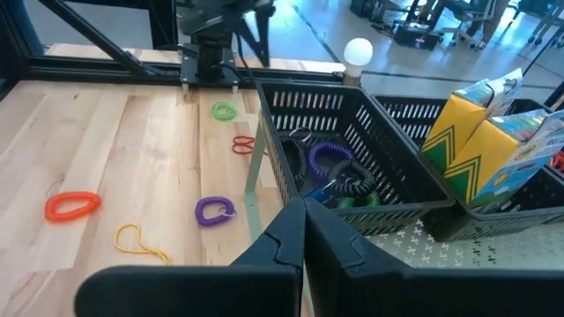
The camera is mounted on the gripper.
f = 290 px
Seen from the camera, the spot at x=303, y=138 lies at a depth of 28.2 centimeters.
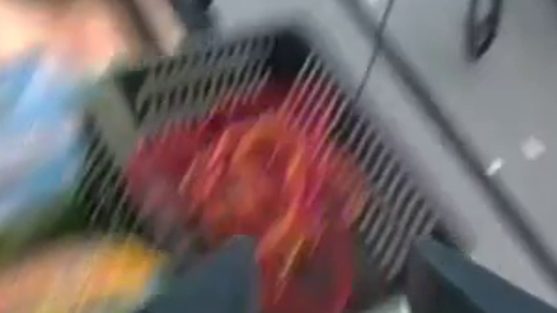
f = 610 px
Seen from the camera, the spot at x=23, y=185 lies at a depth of 20.7 centimeters.
